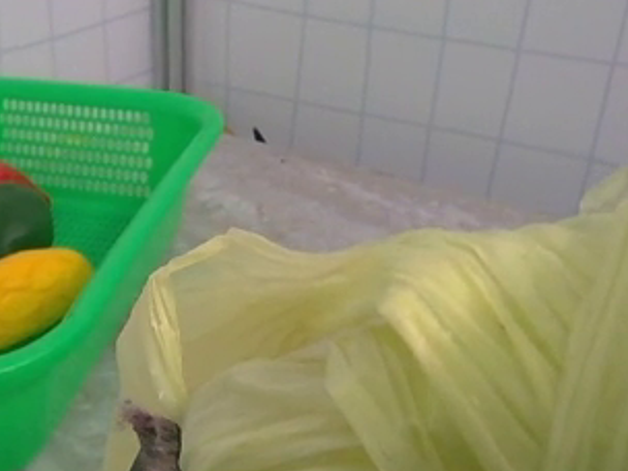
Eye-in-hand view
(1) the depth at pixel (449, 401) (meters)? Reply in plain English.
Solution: From where the picture was taken, pixel (449, 401) is about 0.090 m away.
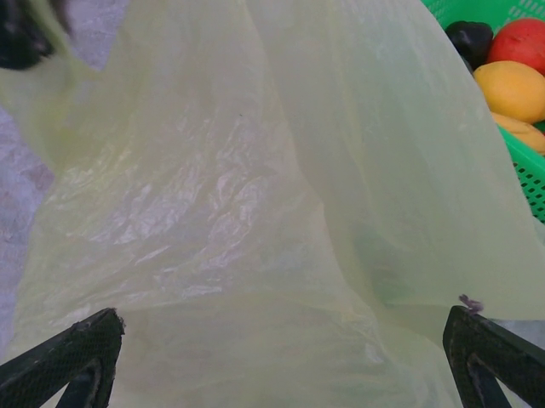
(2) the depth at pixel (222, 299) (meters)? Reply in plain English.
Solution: From where the picture was taken, pixel (222, 299) is about 0.263 m away.
